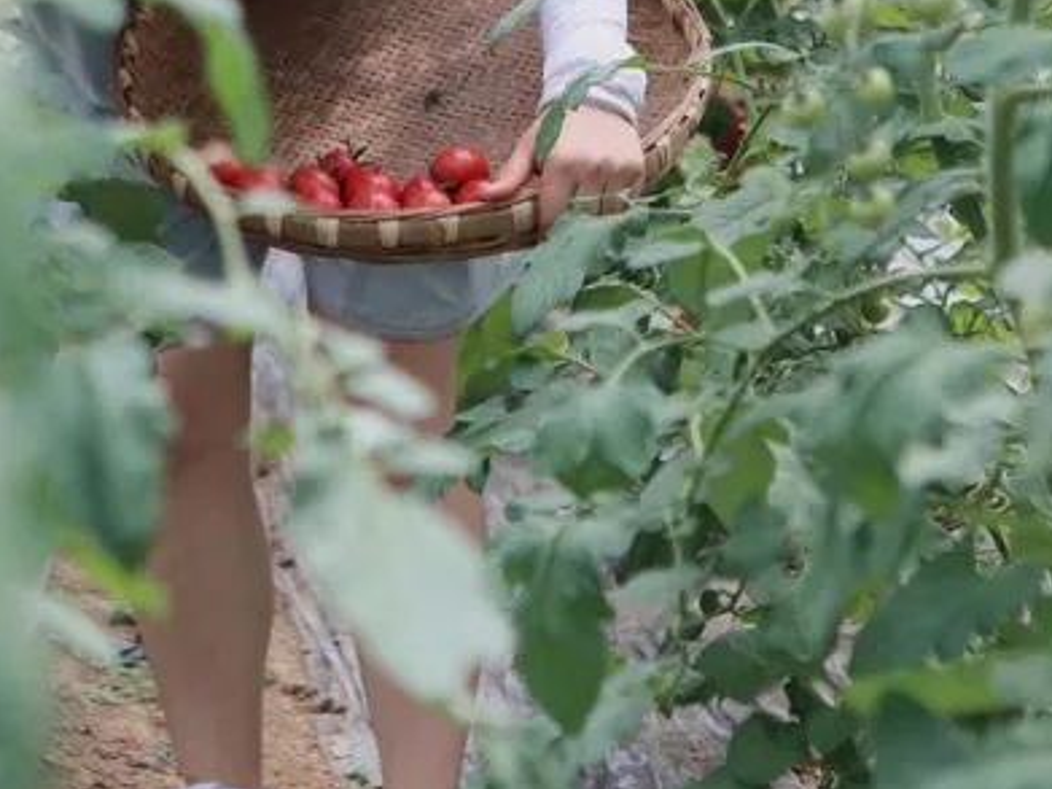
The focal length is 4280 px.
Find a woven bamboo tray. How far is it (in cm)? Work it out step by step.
Location: (402, 65)
Endpoints: (117, 60), (703, 79)
Apparent size = sqrt((703 - 117)^2 + (79 - 60)^2) = 586 px
Real size: about 45.1 cm
Depth = focal length * real size / apparent size = 4280 * 45.1 / 586 = 329.4 cm
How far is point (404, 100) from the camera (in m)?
3.275
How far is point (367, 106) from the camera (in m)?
3.283
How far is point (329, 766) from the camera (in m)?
3.565
